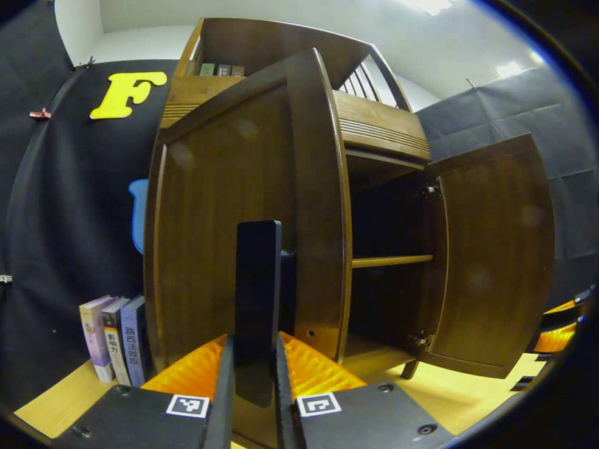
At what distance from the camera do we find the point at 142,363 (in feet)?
1.148

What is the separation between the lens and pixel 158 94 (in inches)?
27.19

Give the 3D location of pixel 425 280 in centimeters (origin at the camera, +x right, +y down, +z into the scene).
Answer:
(29.7, 14.1, 47.7)

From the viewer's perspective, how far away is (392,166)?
0.468 metres

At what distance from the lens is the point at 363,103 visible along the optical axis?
0.437 meters

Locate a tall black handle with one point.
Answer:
[257,303]

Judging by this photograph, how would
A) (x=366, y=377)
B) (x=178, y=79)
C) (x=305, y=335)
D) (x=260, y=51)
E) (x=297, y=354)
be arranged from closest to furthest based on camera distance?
1. (x=297, y=354)
2. (x=305, y=335)
3. (x=178, y=79)
4. (x=366, y=377)
5. (x=260, y=51)

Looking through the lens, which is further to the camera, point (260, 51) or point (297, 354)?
point (260, 51)

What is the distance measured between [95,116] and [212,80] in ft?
2.206

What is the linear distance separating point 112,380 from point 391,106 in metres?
0.992

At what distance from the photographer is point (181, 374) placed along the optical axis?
0.075 meters

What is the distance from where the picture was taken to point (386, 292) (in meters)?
0.606

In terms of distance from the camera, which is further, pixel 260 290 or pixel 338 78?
pixel 338 78

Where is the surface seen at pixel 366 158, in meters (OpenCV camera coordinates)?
(0.134, -0.142, 0.432)

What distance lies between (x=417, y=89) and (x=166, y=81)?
109.93 inches

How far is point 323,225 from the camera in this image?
13.9cm

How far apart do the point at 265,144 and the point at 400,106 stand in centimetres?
58.0

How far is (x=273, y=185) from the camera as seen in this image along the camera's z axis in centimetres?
16.5
